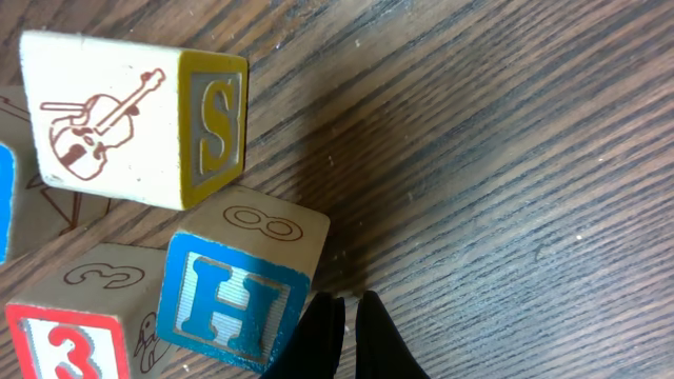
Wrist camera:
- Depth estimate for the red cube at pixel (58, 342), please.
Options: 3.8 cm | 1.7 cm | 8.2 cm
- 8.2 cm
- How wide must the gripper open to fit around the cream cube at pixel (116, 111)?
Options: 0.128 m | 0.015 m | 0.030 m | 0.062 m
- 0.030 m
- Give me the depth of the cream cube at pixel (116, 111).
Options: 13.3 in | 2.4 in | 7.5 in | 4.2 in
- 2.4 in
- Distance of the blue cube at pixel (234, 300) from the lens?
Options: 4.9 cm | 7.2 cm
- 7.2 cm
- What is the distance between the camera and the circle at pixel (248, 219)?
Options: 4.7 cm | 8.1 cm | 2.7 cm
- 8.1 cm
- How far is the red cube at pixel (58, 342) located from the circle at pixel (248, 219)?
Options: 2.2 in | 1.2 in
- 2.2 in
